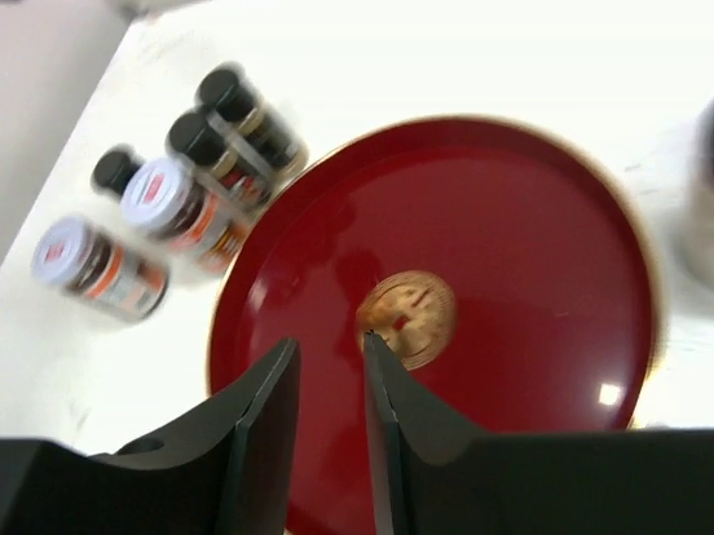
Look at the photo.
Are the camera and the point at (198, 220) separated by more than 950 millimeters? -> Nope
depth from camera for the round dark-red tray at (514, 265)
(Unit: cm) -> 32.7 centimeters
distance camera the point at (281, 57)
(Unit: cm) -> 54.3 centimeters
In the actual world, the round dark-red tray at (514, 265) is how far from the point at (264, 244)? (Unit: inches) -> 7.9 inches
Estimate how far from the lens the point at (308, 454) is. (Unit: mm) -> 333 millimeters
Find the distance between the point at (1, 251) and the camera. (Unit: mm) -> 693 millimeters
